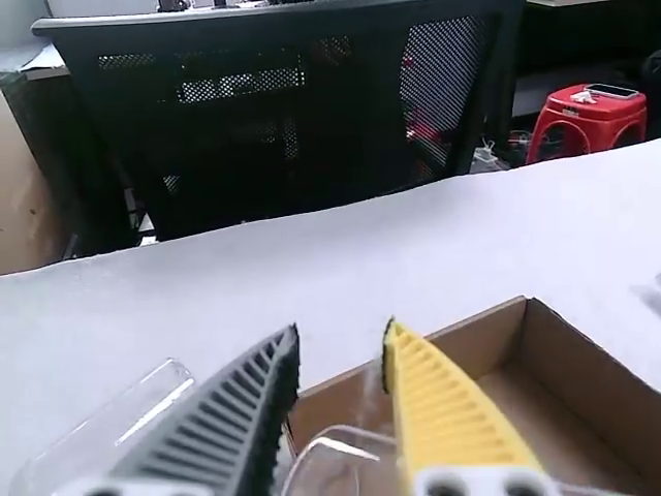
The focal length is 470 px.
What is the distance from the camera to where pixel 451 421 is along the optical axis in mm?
87

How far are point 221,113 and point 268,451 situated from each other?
1.525ft

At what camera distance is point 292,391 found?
0.12 m

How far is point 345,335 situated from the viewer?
12.78 inches

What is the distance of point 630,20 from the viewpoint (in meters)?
1.89

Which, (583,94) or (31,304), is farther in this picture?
(583,94)

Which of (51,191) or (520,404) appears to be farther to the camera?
(51,191)

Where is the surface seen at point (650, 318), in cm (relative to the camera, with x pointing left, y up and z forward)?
(-21.5, -4.8, 31.5)

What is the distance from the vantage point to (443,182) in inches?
19.85

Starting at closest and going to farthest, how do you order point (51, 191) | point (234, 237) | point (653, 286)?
point (653, 286), point (234, 237), point (51, 191)

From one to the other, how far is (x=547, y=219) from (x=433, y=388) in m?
0.38

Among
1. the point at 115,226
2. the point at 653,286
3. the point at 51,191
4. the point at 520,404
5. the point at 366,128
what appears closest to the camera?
the point at 520,404

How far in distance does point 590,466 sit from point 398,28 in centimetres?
40.8

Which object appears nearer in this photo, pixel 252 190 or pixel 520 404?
pixel 520 404

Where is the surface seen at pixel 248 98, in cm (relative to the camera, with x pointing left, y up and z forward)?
(8.9, 16.1, 50.2)

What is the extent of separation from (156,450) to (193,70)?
1.464ft

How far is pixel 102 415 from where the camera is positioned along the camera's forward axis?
284 millimetres

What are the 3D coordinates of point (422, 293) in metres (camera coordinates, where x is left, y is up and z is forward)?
(-0.070, -0.035, 0.355)

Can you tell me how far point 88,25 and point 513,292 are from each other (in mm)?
413

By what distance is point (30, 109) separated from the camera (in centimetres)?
117.6

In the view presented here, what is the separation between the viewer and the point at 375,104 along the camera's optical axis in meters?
0.54

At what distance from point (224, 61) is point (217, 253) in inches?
7.60

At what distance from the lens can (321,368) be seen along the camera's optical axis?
0.30 m
